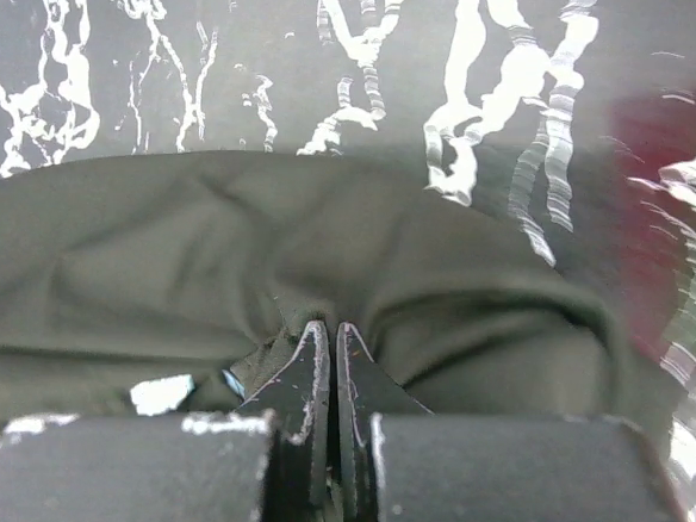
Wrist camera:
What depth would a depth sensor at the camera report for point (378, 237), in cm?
Maybe 19.6 cm.
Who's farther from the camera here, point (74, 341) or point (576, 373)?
Point (74, 341) is more distant.
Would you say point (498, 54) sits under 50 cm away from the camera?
yes
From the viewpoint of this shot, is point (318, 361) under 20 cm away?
yes
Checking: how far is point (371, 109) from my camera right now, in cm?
Around 22.0 cm.
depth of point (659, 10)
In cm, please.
Around 20.3 cm.
